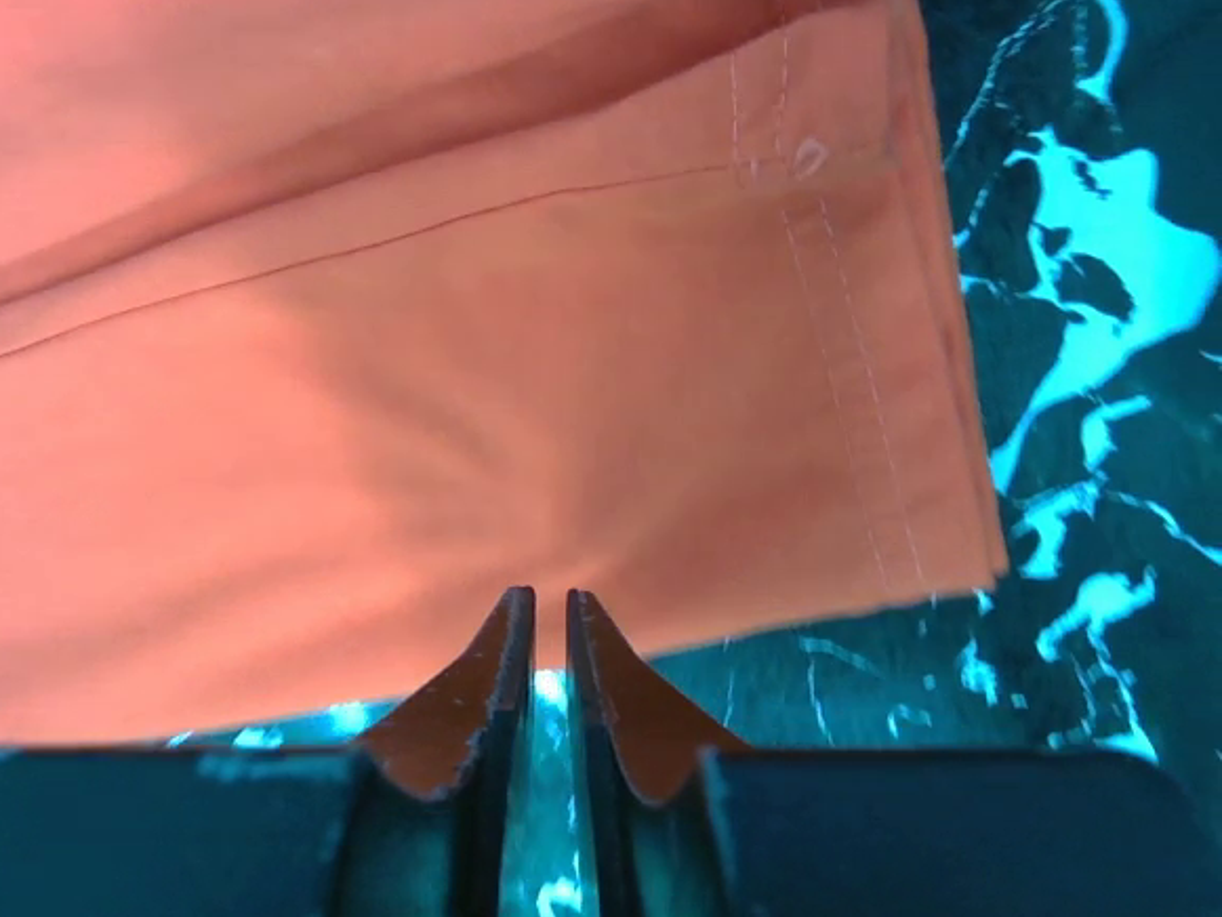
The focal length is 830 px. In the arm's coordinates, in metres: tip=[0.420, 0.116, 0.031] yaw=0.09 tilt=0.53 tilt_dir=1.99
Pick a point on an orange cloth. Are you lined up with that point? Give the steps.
Orange cloth: at (312, 318)
Where the gripper would land: (565, 565)
Error right in the image ≈ -0.046 m
Error up in the image ≈ 0.049 m
Image right, in the arm's axes = (cos(yaw), sin(yaw)) = (cos(0.09), sin(0.09)) = (0.996, 0.090)
Image up, in the arm's axes = (-sin(yaw), cos(yaw)) = (-0.090, 0.996)
Move = error right · image right + error up · image up = -0.046 · (0.996, 0.090) + 0.049 · (-0.090, 0.996) = (-0.050, 0.045) m
Goal = tip + move = (0.420, 0.116) + (-0.050, 0.045) = (0.370, 0.161) m
Distance to move = √((-0.050)² + 0.045²) = 0.067 m
Lined up (within 0.02 m)? 0.067 ≥ 0.02, so no
